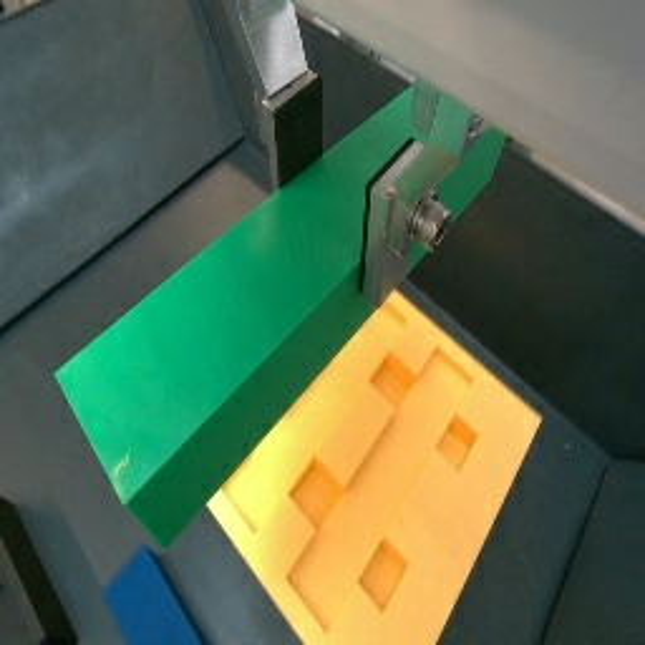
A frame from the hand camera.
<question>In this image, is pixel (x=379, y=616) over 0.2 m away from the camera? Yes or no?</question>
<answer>Yes</answer>
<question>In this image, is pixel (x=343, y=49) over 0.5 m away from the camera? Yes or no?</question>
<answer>No</answer>
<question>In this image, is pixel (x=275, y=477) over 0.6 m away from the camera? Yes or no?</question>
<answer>No</answer>
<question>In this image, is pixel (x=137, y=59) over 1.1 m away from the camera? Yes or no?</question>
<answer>No</answer>
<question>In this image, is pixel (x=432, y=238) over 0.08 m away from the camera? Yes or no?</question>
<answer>Yes</answer>
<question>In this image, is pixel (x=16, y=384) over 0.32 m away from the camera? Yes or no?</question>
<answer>Yes</answer>
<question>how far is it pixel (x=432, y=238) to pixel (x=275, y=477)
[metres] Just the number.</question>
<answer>0.253</answer>
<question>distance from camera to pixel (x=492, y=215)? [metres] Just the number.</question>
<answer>0.352</answer>
